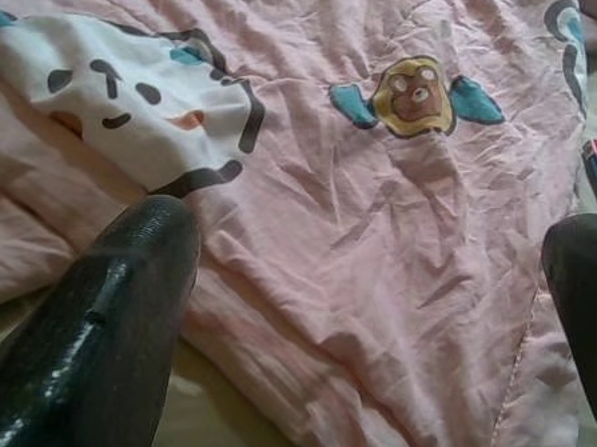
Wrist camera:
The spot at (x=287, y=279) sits 29.1 centimeters from the camera.
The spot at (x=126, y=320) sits 6.9 centimeters from the camera.
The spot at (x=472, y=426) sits 25.6 centimeters from the camera.
